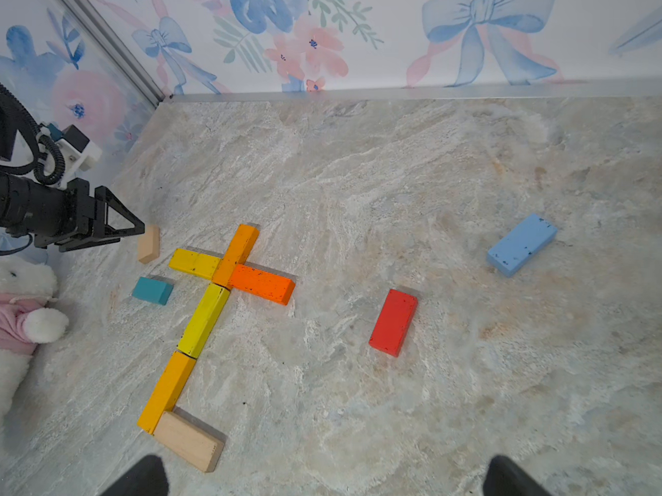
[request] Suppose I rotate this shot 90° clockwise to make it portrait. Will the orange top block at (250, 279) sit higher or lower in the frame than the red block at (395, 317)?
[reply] Higher.
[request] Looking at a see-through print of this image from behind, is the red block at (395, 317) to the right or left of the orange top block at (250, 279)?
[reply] Left.
